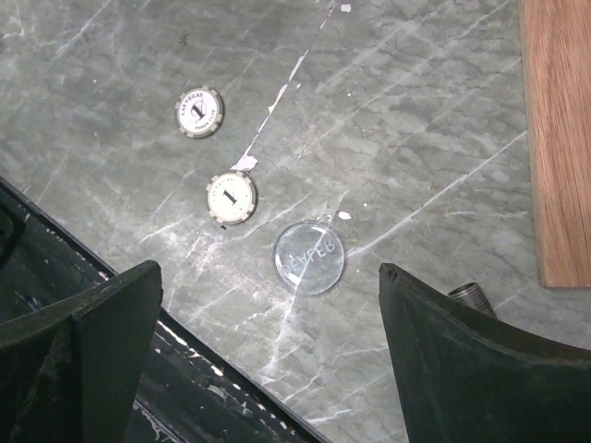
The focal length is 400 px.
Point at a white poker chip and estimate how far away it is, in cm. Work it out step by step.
Position in the image: (199, 105)
Endpoints: (194, 88), (206, 135)
Apparent span = √((206 - 194)² + (135 - 88)²) = 49 px
Actual span ≈ 3.8 cm
Depth = focal length · actual span / apparent span = 400 · 3.8 / 49 = 31.0 cm
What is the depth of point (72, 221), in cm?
33.3
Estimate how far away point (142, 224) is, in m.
0.314
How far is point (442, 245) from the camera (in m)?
0.253
